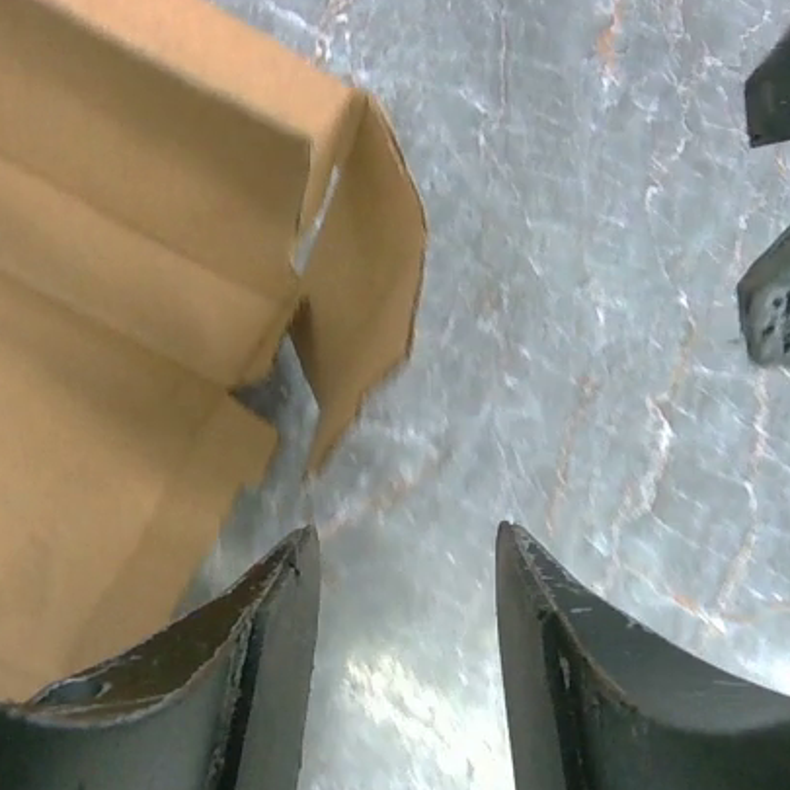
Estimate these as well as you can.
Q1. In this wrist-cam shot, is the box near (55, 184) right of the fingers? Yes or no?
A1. No.

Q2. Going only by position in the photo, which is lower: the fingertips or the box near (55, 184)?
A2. The fingertips.

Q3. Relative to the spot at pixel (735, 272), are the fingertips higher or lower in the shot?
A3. Lower.

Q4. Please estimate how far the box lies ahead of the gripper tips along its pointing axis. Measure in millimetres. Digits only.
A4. 98

